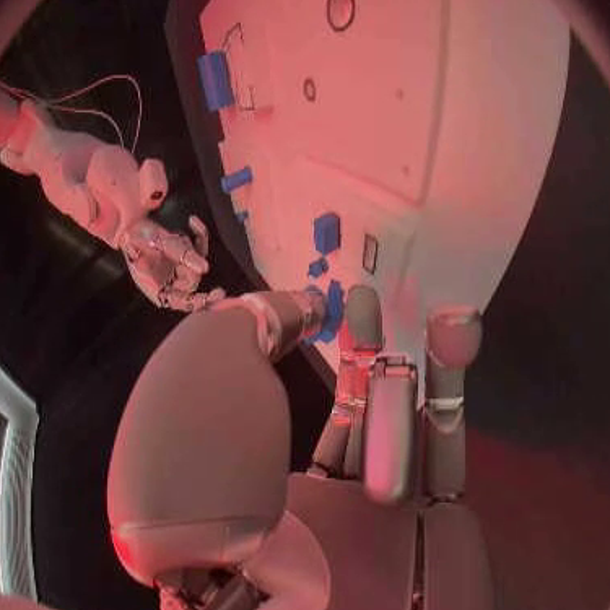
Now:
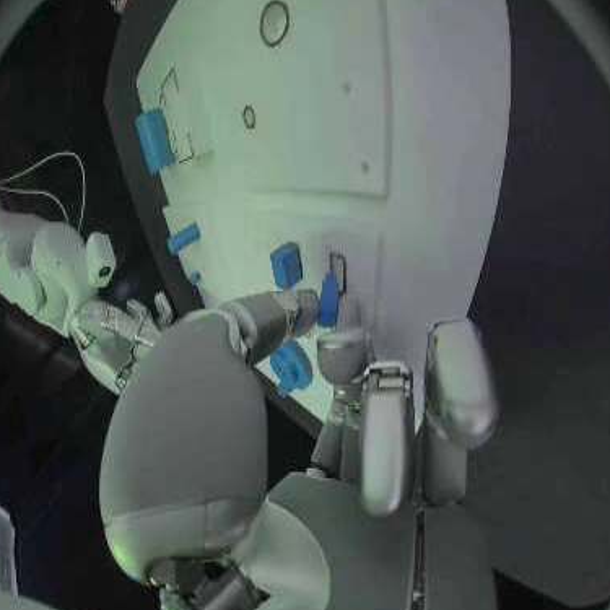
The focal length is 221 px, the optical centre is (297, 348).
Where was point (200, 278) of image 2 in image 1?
[248, 218]
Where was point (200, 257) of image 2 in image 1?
[250, 200]
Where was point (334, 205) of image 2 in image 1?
[375, 193]
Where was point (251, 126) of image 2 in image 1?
[310, 98]
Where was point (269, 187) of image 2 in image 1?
[320, 159]
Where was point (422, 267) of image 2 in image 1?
[442, 273]
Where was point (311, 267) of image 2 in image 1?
[348, 240]
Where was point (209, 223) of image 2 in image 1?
[261, 172]
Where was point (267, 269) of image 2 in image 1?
[309, 231]
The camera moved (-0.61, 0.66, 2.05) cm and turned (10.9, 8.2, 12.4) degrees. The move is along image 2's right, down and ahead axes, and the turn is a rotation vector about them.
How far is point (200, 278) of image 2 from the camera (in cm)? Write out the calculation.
Same point in image 1: (248, 218)
Lens distortion: too large to triangulate
Estimated depth ≈ 28.7 cm
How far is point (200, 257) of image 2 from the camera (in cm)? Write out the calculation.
Same point in image 1: (250, 200)
Lens distortion: too large to triangulate
Estimated depth ≈ 26.0 cm
